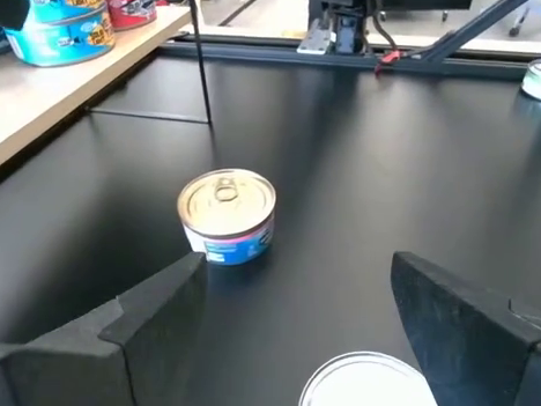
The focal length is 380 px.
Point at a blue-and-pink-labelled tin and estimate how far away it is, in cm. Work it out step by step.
Pixel: (61, 43)
Opposite edges: (59, 23), (64, 64)
Size in the image = √((64 - 59)² + (64 - 23)²) = 41 px
Real size ≈ 3.0 cm
Depth = focal length × real size / size in the image = 380 × 3.0 / 41 = 27.8 cm
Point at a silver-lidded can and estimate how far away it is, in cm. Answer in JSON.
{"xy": [364, 377], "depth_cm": 22.3}
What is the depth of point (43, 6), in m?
0.273
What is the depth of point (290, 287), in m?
0.310
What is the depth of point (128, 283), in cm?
31.9
